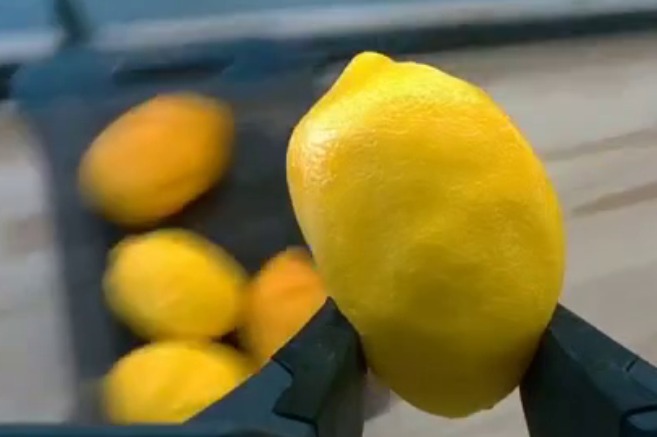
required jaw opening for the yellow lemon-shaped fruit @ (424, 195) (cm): 4.1
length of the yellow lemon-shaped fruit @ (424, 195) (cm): 6.2
